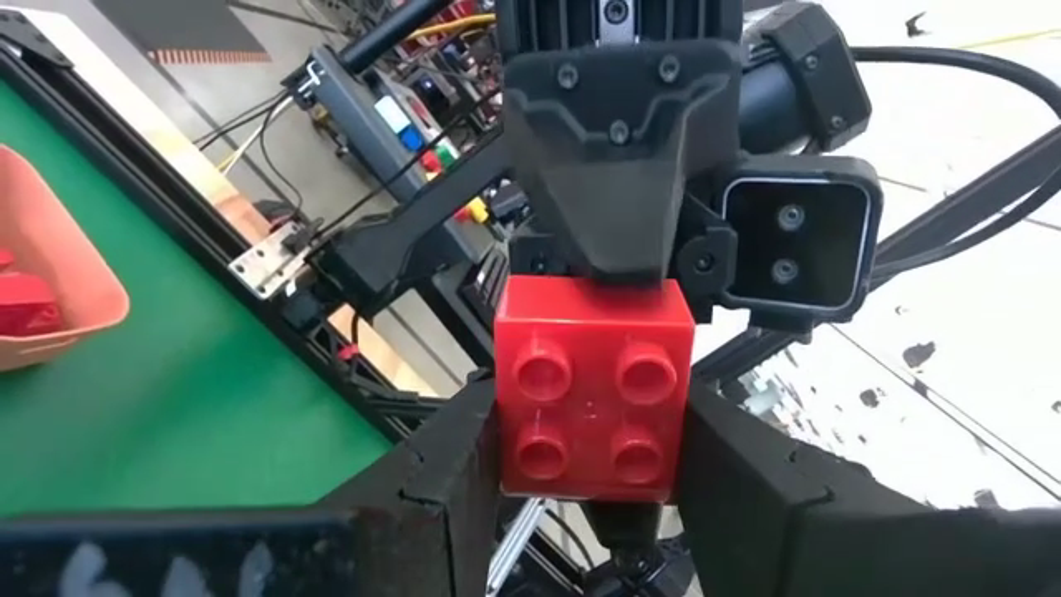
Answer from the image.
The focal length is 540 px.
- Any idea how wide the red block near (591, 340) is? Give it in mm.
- 31 millimetres
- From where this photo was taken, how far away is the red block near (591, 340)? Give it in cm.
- 8.6 centimetres
